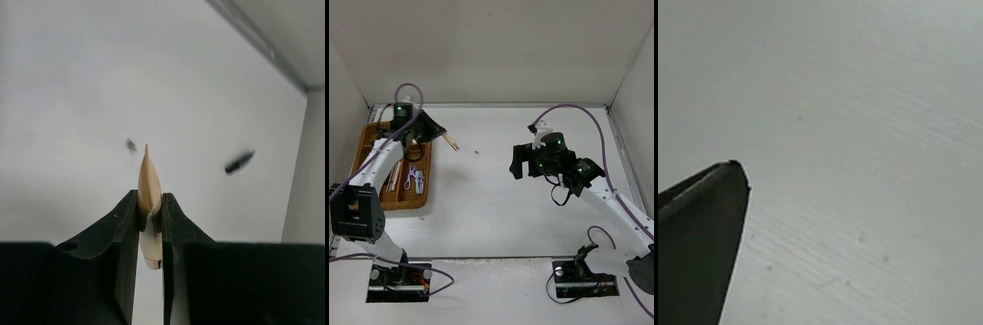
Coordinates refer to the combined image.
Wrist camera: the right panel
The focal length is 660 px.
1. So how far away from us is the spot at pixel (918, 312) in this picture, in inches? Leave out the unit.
14.2
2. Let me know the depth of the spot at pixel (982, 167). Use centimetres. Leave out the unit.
34.2
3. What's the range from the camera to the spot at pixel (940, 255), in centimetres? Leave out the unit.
35.5
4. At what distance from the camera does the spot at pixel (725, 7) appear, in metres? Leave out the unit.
0.398
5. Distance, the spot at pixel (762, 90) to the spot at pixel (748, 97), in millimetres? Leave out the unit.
9
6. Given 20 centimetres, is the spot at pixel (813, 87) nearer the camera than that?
No
